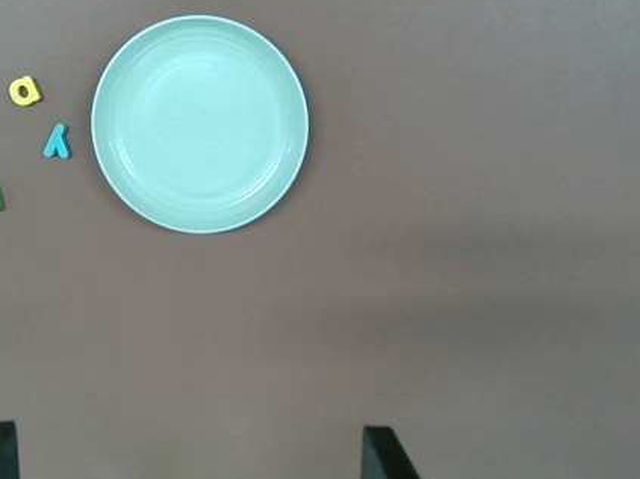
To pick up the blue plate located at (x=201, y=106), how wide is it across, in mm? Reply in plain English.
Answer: 198 millimetres wide.
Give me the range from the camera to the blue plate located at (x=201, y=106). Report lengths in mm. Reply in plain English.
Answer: Around 553 millimetres.
